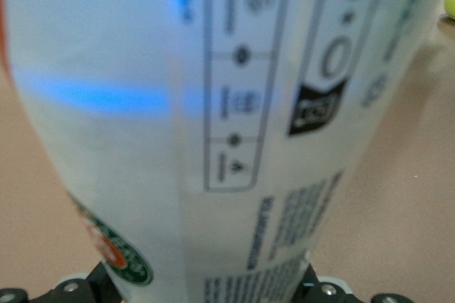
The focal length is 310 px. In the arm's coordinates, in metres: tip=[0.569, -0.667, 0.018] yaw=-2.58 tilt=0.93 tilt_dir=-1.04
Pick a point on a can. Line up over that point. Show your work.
Can: pixel (210, 114)
Spot straight below the gripper: (209, 280)
Offset right in the picture ≈ 0.003 m
Offset up in the picture ≈ -0.041 m, ignoring height (the point only appears above the landing spot because of the viewpoint)
Picture right, in the arm's axes = (cos(yaw), sin(yaw)) = (cos(-2.58), sin(-2.58)) = (-0.846, -0.533)
Picture up, in the arm's axes = (-sin(yaw), cos(yaw)) = (0.533, -0.846)
Move = offset right × picture right + offset up × picture up = 0.003 × (-0.846, -0.533) + (-0.041) × (0.533, -0.846) = (-0.024, 0.033) m
Target = tip + move = (0.569, -0.667) + (-0.024, 0.033) = (0.545, -0.634) m
Length of the move = √((-0.024)² + 0.033²) = 0.041 m
Lined up before moving (within 0.02 m)? 0.041 ≥ 0.02, so no
